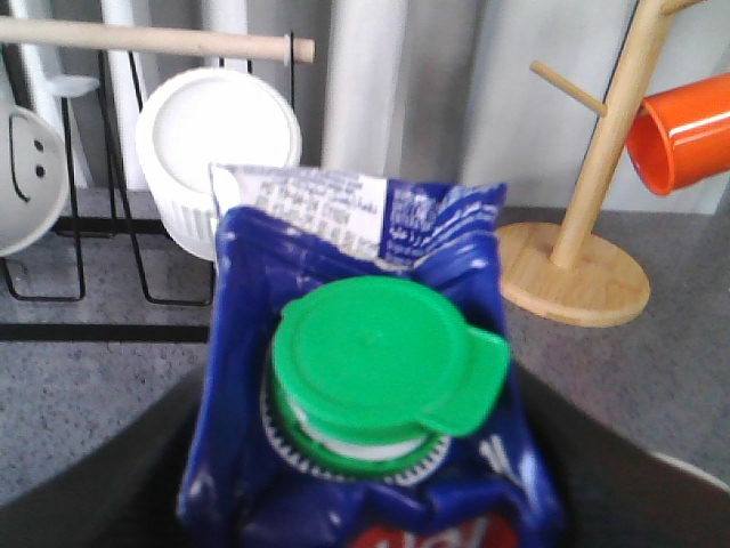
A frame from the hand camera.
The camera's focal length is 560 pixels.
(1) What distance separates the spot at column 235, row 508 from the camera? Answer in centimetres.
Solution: It's about 7.6 cm away.
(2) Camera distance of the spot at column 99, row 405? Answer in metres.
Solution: It's 0.311 m away.
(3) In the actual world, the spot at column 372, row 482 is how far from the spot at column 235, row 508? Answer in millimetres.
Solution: Close to 19 mm.
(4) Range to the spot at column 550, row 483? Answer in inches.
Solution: 3.1 in, roughly.
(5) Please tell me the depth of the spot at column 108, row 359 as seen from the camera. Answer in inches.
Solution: Looks like 13.4 in.
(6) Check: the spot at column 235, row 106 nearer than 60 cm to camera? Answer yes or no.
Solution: Yes.
